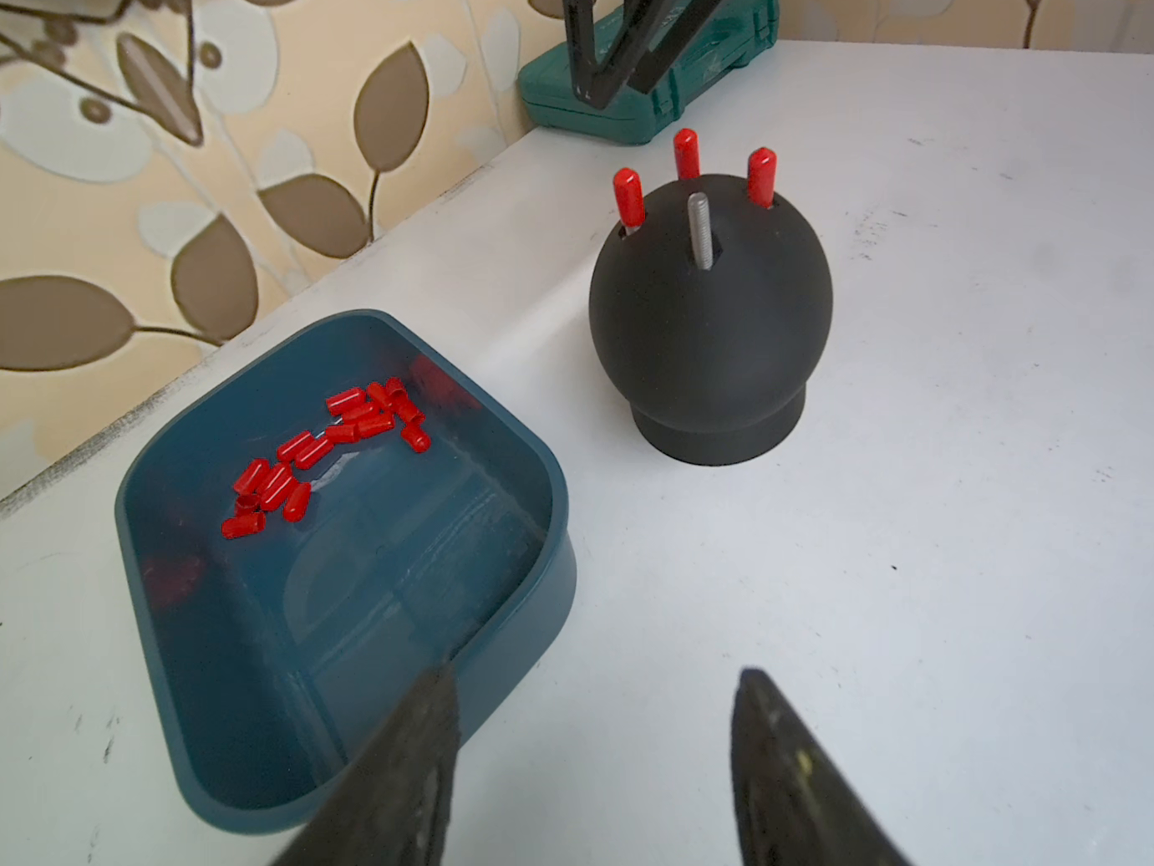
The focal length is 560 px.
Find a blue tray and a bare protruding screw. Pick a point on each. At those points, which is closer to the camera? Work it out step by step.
Blue tray: at (291, 624), depth ≈ 29.2 cm
Bare protruding screw: at (698, 199), depth ≈ 22.0 cm
Depths: 22.0 < 29.2
Answer: bare protruding screw
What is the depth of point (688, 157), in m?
0.257
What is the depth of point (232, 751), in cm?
21.9
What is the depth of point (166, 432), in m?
0.313
